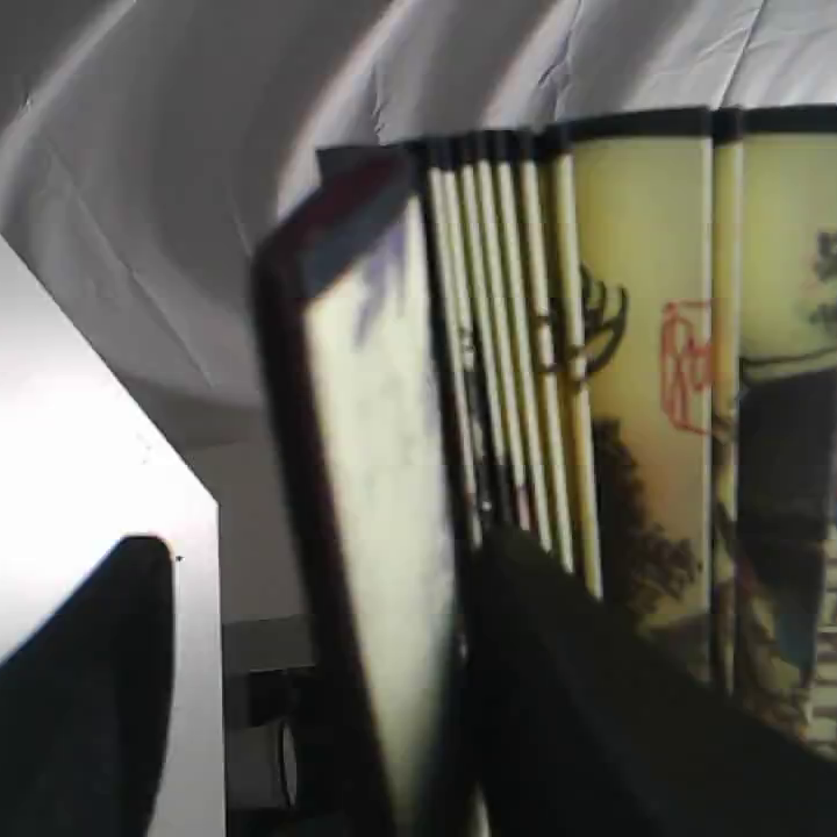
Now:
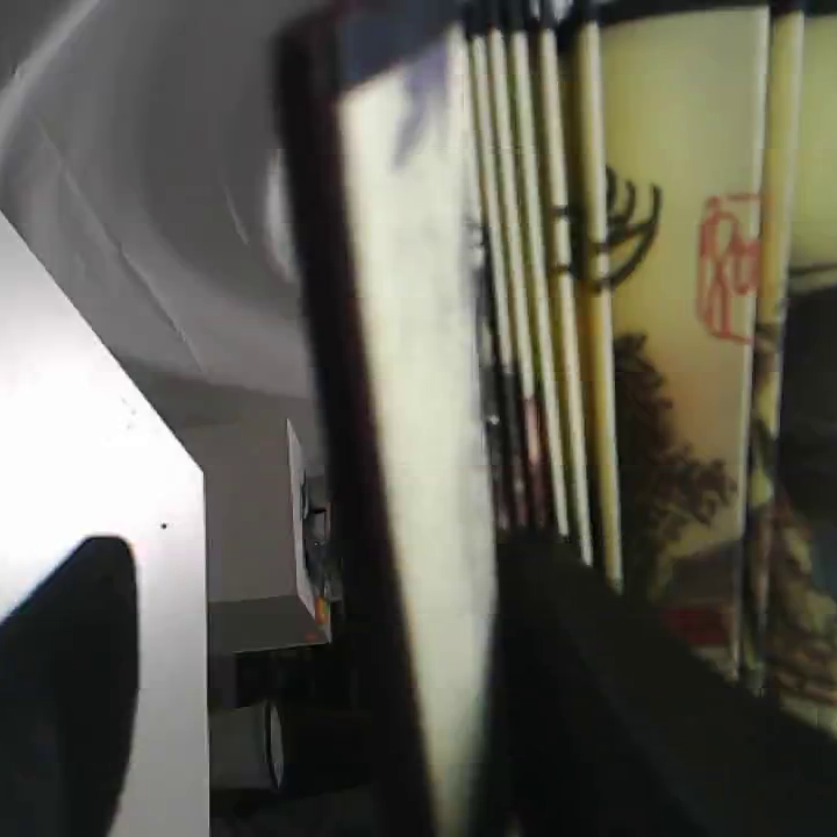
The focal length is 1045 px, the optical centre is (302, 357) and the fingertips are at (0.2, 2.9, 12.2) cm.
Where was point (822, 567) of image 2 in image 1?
[785, 636]
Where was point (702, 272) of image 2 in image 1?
[664, 369]
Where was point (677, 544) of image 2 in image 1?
[653, 615]
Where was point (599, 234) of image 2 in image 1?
[576, 338]
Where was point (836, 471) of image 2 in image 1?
[795, 546]
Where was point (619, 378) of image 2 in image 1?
[598, 463]
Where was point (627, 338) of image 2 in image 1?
[604, 422]
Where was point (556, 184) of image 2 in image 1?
[538, 294]
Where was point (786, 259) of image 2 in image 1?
[737, 359]
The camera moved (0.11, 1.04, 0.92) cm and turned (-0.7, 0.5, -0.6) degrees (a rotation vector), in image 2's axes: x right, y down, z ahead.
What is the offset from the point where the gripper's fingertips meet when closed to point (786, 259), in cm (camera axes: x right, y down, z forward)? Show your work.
In image 1: (737, 359)
Lens distortion: small
Corrected for the turn = (737, 359) rotated by (0.7, -0.5, 0.6) degrees = (726, 351)
Parallax in y = 351 - 259 = 92 px
Pixels from centre = 351 - 357 = -6 px
Depth = (focal length · move down - pixels from centre · move ahead) / parallax = (1045 · 1.04 - (-6) · 0.92) / 92 = (1086.8 - (-5.52)) / 92 = 1092.32 / 92 = 11.9 cm
Right of the camera = (x - centre x) · depth / focal length = (786 - 302) · 11.9 / 1045 = 5.5 cm
Down from the camera = (y - centre y) · depth / focal length = (259 - 357) · 11.9 / 1045 = -1.1 cm
From the fingertips = (right, down, depth) - fingertips = (5.5, -1.1, 11.9) - (0.2, 2.9, 12.2) = (5.3, -4.0, -0.3) cm
Between the fingers? no
